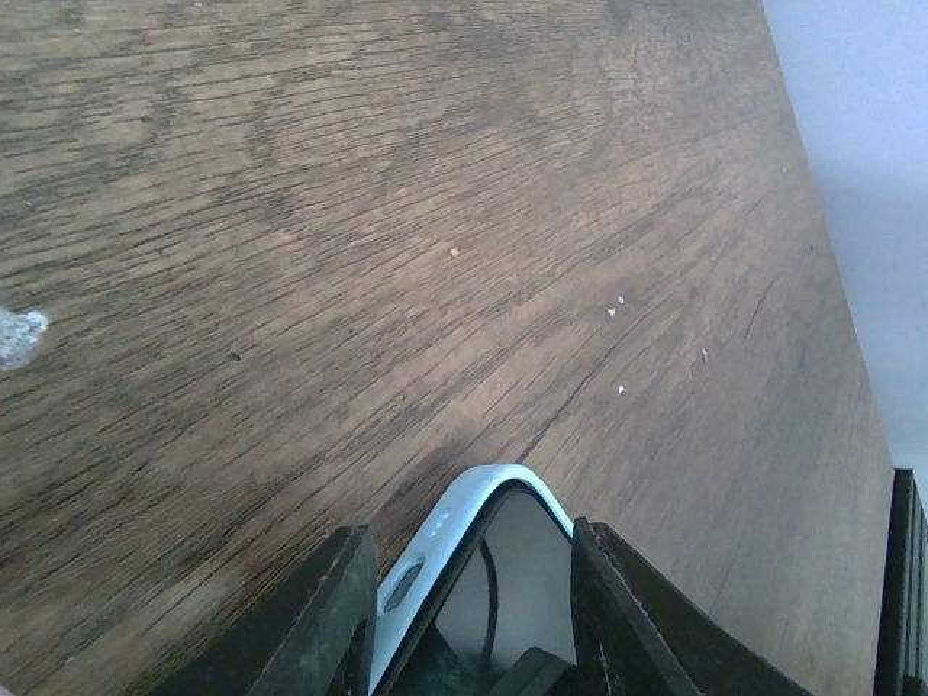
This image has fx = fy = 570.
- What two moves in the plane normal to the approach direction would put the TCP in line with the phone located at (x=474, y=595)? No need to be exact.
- 0 cm right, 2 cm down.
